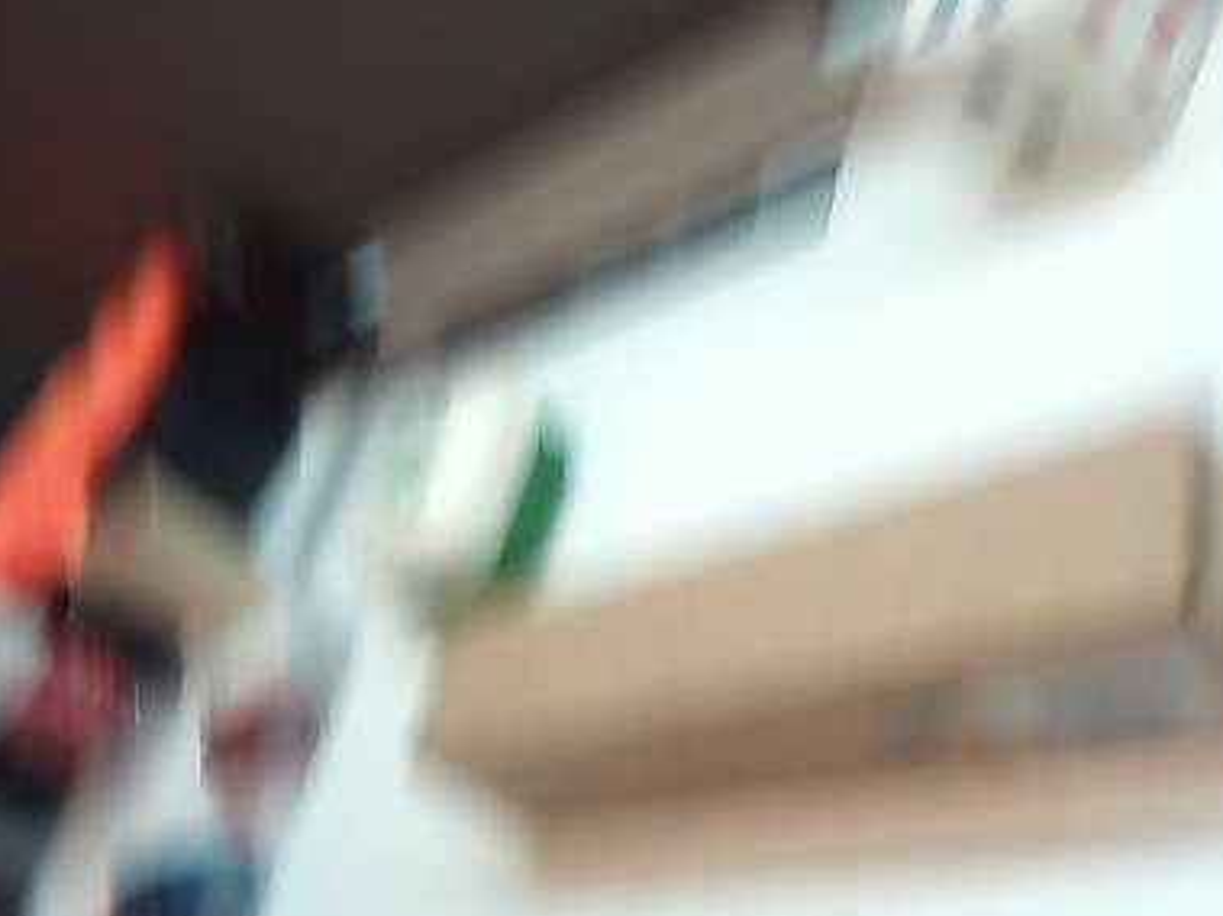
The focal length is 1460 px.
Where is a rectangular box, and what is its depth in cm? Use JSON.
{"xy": [1108, 598], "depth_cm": 34.1}
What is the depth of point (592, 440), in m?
0.705
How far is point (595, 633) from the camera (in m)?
0.479
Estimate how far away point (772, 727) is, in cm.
41.9
